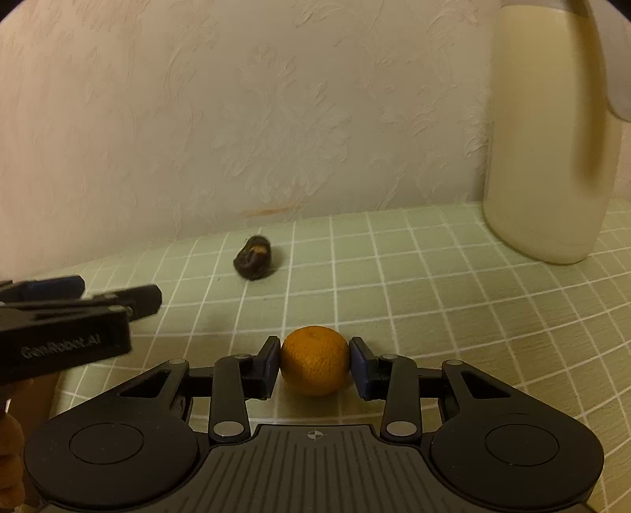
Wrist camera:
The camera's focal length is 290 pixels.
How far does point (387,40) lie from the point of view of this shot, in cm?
21
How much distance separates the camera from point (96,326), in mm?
89
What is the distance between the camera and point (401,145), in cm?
28
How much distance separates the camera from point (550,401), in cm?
12
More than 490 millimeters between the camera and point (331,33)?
no
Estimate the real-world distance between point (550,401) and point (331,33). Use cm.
34
